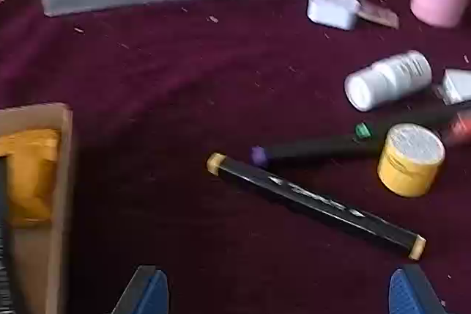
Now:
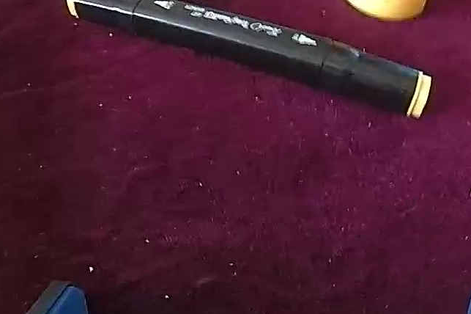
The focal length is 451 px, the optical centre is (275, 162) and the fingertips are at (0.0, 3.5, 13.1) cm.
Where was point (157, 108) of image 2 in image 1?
[268, 242]
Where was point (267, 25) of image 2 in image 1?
[334, 201]
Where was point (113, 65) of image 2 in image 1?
[238, 212]
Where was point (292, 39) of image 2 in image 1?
[347, 211]
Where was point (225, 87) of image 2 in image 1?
[305, 235]
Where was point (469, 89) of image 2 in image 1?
[450, 245]
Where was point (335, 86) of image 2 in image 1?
[370, 238]
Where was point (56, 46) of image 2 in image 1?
[199, 192]
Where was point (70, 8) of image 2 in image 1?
[211, 169]
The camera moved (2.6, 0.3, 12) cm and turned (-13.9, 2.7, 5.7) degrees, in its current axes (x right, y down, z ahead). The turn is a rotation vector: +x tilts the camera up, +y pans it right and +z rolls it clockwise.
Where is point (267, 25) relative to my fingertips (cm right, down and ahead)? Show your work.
Match in image 1: (334, 201)
Lens distortion: too large to triangulate
Depth by eye ≈ 15.1 cm
Right of the camera = (x - centre x) * depth / focal length = (267 - 275) * 15.1 / 451 = -0.3 cm
Down from the camera = (y - centre y) * depth / focal length = (25 - 162) * 15.1 / 451 = -4.6 cm
Offset = (right, down, depth) - fingertips = (-0.3, -4.6, 15.1) - (0.0, 3.5, 13.1) = (-0.3, -8.1, 2.0) cm
Is that point where the fingertips would close? no
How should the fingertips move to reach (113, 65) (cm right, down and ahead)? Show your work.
Match in image 1: (238, 212)
Lens distortion: too large to triangulate
Depth by eye ≈ 15.8 cm
Right of the camera ≈ -6.0 cm
Down from the camera ≈ -3.6 cm
Offset = (right, down, depth) - fingertips = (-6.0, -3.6, 15.8) - (0.0, 3.5, 13.1) = (-6.0, -7.1, 2.7) cm
Is that point where the fingertips would close? no
